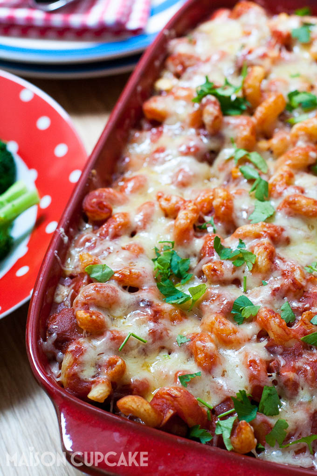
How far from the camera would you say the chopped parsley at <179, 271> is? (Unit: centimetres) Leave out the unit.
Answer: 44.6
